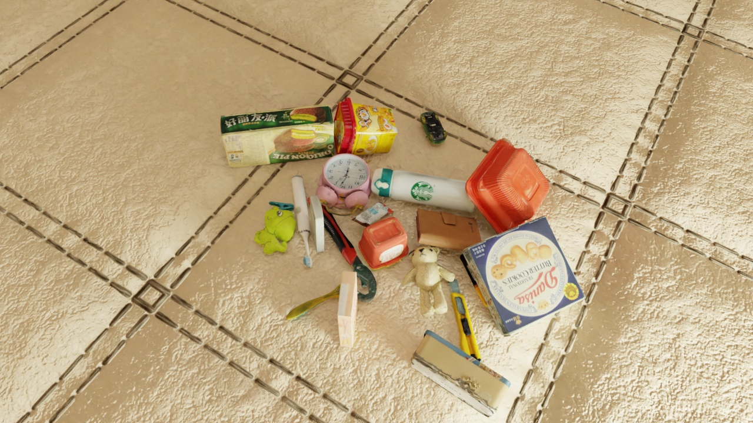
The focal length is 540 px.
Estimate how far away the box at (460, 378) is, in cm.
94.5
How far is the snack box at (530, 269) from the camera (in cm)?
104.8
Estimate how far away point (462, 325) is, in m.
1.027
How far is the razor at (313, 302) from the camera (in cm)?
103.7
